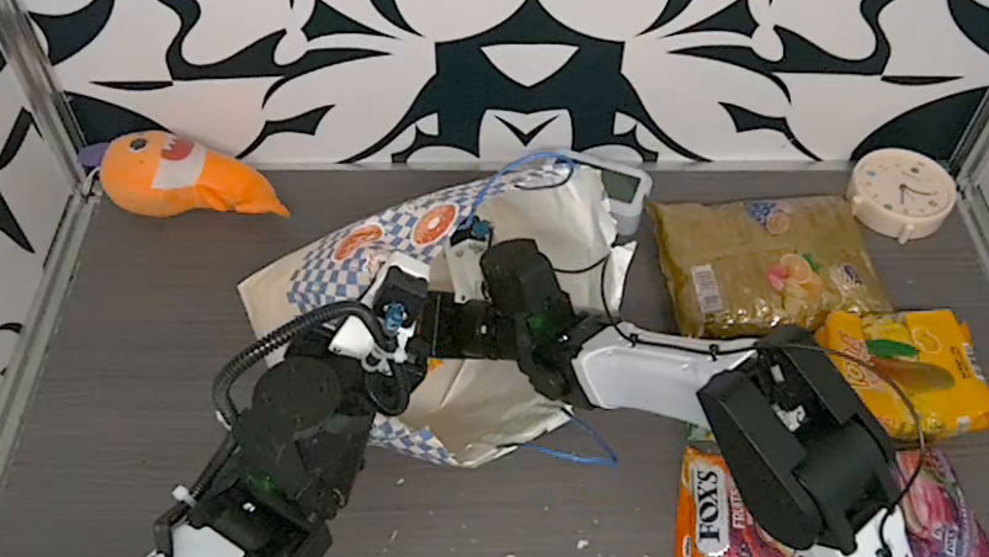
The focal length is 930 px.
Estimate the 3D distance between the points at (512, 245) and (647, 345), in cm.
17.6
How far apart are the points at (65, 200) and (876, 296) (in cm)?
105.2
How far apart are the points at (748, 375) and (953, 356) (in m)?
0.45
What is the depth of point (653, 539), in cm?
90.9
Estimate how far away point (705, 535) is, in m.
0.89
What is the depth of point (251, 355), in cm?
52.3
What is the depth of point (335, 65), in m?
1.17
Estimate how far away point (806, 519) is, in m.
0.60
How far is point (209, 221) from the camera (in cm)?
115.9
